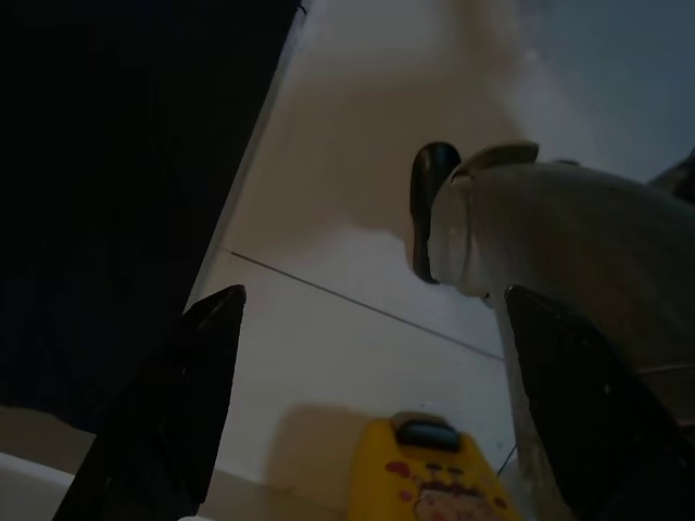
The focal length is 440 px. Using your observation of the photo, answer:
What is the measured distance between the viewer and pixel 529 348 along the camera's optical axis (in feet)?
0.324

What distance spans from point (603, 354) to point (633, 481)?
2.0 centimetres

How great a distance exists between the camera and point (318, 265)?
594mm

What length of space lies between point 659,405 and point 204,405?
3.04 inches

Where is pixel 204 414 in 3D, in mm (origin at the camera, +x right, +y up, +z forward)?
(-27, -29, 81)

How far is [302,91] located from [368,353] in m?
0.364

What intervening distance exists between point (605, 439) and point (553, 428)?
15mm

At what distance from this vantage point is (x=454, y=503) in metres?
0.514

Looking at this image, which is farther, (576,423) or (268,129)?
(268,129)

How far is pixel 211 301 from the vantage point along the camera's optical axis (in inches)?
3.84

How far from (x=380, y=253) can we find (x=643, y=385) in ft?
1.718

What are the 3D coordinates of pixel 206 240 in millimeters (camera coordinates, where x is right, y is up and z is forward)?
(-172, 26, 532)

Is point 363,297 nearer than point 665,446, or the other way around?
point 665,446

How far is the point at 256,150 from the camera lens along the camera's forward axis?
1.785 feet

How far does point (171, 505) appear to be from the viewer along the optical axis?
7.3 cm

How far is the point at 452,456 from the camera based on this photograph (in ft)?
2.016

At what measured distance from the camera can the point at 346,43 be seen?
524mm

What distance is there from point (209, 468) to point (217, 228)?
19.75 inches

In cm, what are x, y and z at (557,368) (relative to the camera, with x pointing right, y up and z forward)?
(4.2, -2.1, 8.6)

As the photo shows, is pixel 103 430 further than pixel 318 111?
No

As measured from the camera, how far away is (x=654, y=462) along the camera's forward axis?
0.204 ft
